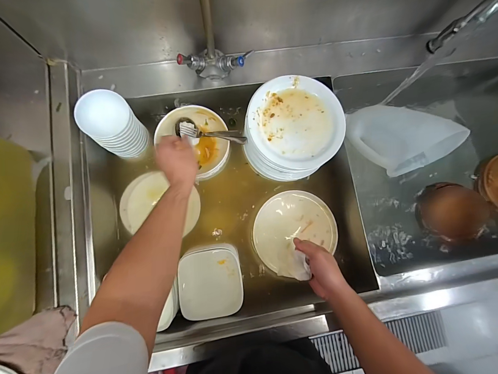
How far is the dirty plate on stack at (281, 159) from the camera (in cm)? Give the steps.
Edge pixels: (244, 122), (345, 122)
True size: about 24.0 cm
Size in pixels = 345 - 244 = 101 px
Focal length: about 230 px
Depth = focal length * true size / size in pixels = 230 * 24.0 / 101 = 54.7 cm
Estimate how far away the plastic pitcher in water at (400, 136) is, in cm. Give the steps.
Edge pixels: (346, 116), (460, 145)
True size: about 29.9 cm
Size in pixels = sqrt((460 - 346)^2 + (145 - 116)^2) = 118 px
Depth = focal length * true size / size in pixels = 230 * 29.9 / 118 = 58.3 cm
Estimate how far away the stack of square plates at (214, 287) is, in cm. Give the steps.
Edge pixels: (210, 244), (210, 319)
True size: about 18.3 cm
Size in pixels = 319 - 244 = 75 px
Depth = focal length * true size / size in pixels = 230 * 18.3 / 75 = 56.1 cm
